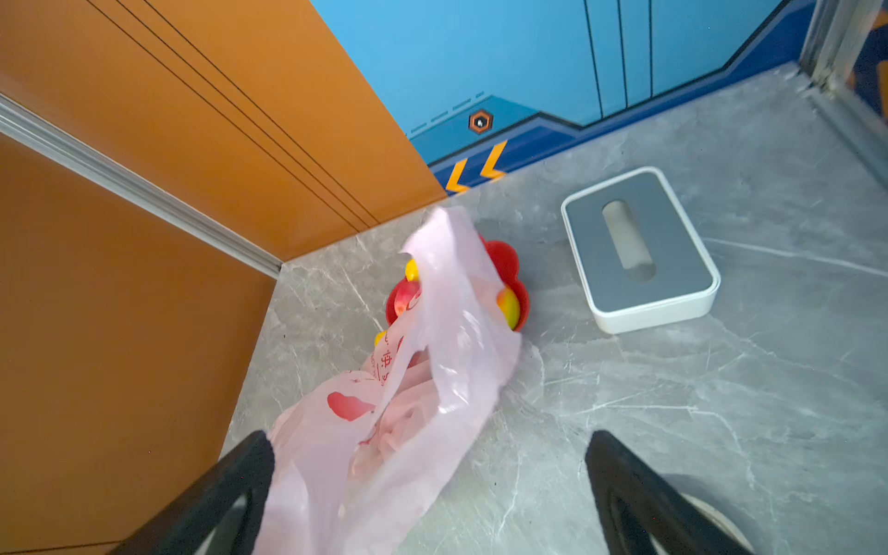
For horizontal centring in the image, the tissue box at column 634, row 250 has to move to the left.
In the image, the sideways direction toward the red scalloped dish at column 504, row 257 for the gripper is right.
